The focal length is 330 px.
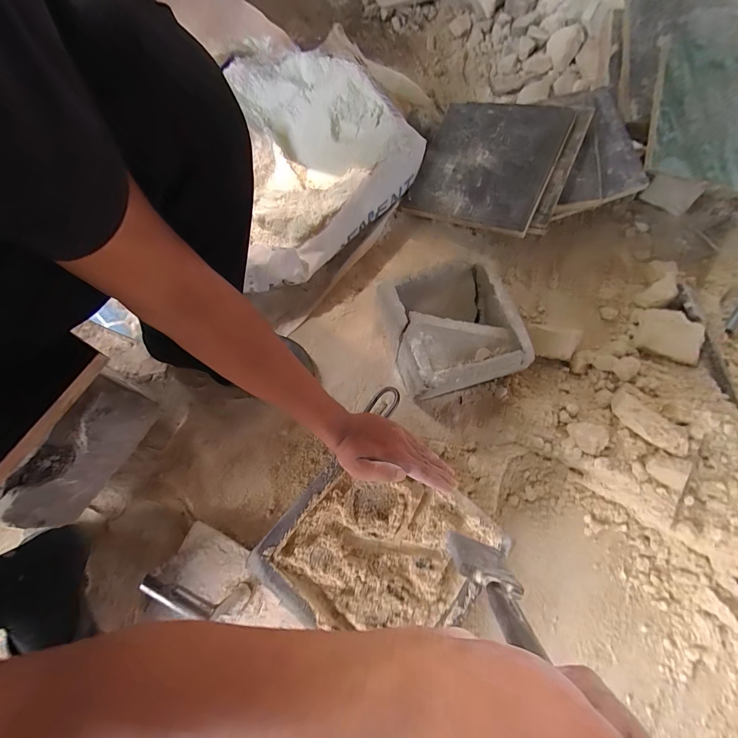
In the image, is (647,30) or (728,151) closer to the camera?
(728,151)

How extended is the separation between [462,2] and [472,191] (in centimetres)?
64.0

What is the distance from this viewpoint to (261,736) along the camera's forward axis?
0.16m

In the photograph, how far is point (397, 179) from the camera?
2.081 ft

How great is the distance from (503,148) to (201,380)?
2.344ft

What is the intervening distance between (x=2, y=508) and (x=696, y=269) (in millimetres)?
1232

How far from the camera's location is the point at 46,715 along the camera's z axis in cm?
18.2

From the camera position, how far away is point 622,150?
64.3 cm

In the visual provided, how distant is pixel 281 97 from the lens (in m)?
0.70

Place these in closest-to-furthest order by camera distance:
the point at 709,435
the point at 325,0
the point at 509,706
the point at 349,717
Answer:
the point at 509,706, the point at 349,717, the point at 709,435, the point at 325,0

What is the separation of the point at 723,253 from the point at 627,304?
0.868 ft

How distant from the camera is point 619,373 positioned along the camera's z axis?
586 millimetres

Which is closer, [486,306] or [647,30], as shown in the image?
[486,306]

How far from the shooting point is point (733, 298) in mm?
674

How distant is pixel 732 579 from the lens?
1.582ft

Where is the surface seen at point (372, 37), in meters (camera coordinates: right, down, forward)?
(0.008, -0.857, 0.863)

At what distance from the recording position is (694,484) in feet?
1.63

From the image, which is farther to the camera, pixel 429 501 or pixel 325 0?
pixel 325 0

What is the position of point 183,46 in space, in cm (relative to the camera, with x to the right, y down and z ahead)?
(-11.9, -20.7, 21.4)

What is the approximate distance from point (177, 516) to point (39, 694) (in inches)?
14.22

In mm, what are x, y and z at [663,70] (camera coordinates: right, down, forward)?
(558, -566, 633)

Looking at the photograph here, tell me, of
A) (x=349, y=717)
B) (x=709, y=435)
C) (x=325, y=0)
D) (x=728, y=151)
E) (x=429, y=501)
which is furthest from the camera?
(x=325, y=0)

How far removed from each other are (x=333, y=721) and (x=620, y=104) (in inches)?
40.93
